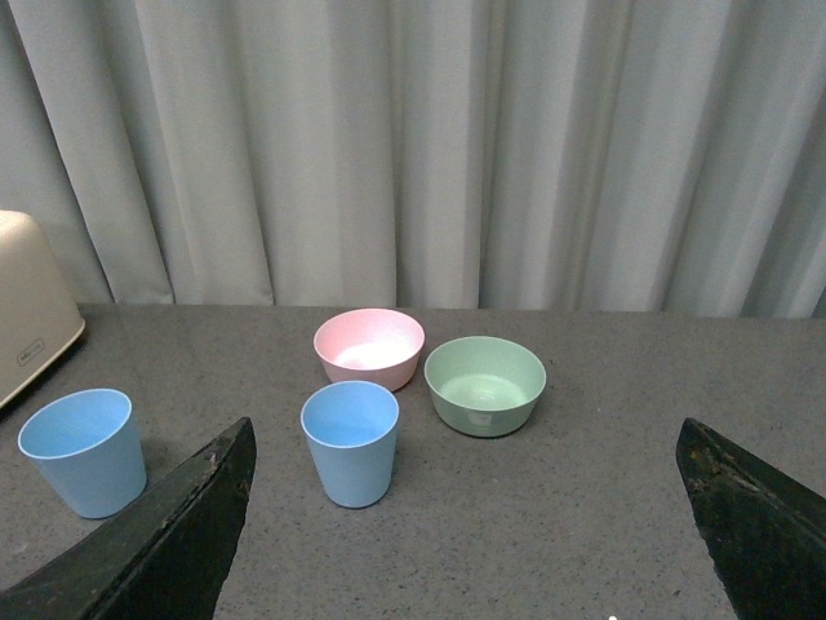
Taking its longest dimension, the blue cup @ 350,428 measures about 10.0 cm.
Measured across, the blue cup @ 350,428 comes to 6.5 cm.
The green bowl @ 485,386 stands 4.7 cm high.
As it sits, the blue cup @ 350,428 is 8.3 cm tall.
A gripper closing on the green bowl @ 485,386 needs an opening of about 11.3 cm.
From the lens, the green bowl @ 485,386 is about 55.0 cm away.
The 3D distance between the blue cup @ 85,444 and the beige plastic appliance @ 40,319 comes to 23.0 cm.
